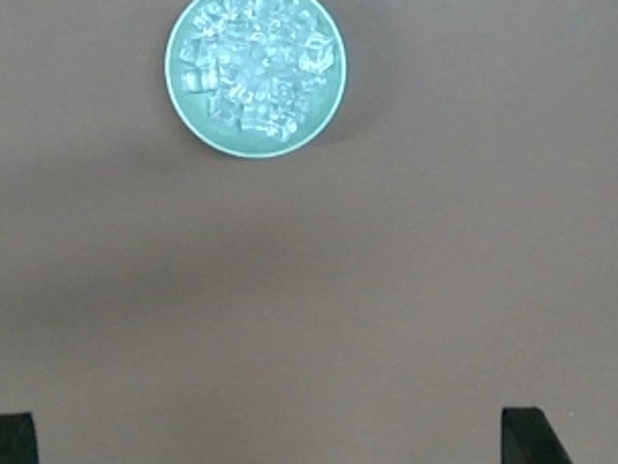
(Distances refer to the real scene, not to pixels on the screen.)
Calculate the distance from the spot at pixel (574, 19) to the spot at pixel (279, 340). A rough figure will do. about 0.36m
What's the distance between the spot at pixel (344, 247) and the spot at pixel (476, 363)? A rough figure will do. about 0.16m
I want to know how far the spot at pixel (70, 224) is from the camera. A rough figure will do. about 0.66m
